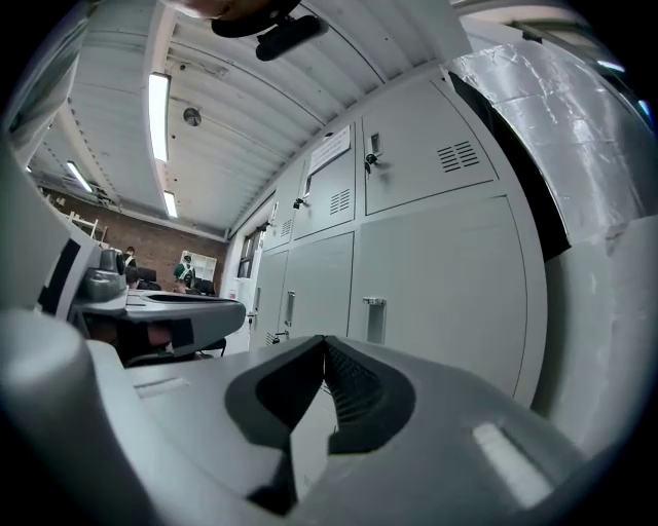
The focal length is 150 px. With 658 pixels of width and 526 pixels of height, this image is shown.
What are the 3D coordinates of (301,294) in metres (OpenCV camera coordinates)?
(-0.070, 0.103, 0.435)

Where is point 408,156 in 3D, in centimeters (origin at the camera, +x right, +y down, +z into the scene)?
(18.0, -22.2, 27.8)

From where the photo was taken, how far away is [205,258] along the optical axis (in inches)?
150.69

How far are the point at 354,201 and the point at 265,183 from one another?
2572 millimetres

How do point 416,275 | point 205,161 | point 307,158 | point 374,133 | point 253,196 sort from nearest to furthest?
point 416,275
point 374,133
point 307,158
point 205,161
point 253,196

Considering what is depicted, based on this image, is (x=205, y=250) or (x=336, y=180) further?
(x=205, y=250)

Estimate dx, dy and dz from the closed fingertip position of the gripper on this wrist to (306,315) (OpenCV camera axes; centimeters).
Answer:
(-4.4, 10.1, 29.1)

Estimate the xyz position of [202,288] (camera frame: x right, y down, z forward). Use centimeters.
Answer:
(-177.9, 42.9, 185.5)

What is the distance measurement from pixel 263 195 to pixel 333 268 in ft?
8.43

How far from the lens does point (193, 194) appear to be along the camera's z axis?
8.264 ft

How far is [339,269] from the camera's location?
0.35 m

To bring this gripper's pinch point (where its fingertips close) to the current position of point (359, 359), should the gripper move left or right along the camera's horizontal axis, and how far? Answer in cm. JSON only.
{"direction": "right", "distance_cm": 2.5}

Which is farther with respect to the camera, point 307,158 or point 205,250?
point 205,250

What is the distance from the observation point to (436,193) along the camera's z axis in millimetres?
226

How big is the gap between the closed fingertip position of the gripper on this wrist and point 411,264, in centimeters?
20.0

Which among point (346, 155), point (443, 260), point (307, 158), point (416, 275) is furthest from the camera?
point (307, 158)

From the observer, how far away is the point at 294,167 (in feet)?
2.42

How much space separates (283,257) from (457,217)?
529 millimetres

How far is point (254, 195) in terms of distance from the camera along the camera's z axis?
2748 millimetres

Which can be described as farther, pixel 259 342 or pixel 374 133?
pixel 259 342

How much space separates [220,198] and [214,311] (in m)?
3.65

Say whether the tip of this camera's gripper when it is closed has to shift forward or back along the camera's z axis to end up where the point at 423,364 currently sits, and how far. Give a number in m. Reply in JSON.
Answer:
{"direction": "back", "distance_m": 0.047}

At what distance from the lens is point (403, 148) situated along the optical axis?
29.1 centimetres

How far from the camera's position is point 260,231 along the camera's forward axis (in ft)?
11.31

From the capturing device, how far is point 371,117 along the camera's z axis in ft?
1.29

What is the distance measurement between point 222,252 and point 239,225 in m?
1.27

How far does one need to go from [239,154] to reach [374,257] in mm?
2412
